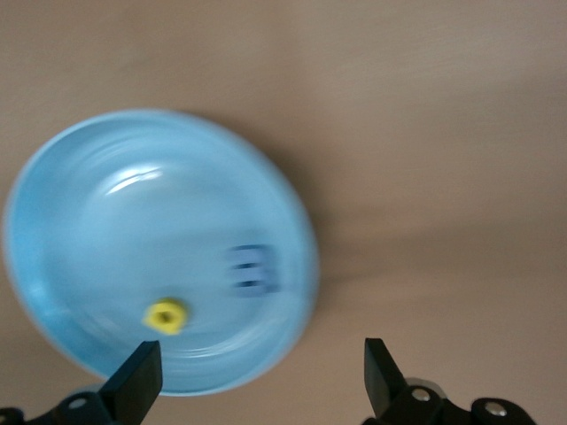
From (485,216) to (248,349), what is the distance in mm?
184

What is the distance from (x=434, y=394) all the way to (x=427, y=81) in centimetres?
16.7

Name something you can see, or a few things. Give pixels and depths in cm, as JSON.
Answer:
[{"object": "blue plate", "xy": [71, 196], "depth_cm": 22.0}]

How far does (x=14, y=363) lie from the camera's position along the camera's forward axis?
0.278 meters

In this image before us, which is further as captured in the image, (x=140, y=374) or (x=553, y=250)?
(x=553, y=250)

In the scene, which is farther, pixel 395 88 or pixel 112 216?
pixel 112 216

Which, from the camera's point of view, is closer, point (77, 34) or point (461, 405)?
point (77, 34)

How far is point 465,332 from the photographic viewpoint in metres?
0.245

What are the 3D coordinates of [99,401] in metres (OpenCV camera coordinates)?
(-0.057, 0.057, 0.105)

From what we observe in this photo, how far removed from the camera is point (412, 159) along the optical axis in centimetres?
21.2

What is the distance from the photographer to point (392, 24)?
19.1 cm

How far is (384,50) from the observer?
7.68 inches

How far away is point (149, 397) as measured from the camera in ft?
0.446

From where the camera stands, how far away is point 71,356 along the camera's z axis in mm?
240

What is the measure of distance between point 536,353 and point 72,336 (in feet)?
1.099

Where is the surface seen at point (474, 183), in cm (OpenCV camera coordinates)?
(11.8, -2.0, 21.4)

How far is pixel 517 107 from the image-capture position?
20.0 centimetres

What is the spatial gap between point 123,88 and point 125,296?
0.142 m
